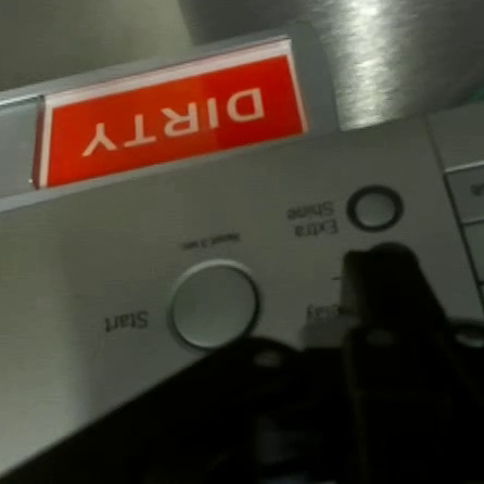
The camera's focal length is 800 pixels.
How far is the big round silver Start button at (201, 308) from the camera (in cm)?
19.0
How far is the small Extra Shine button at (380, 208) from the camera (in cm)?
18.6
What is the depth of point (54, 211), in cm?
21.5
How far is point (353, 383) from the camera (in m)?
0.11
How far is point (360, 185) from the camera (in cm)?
19.5
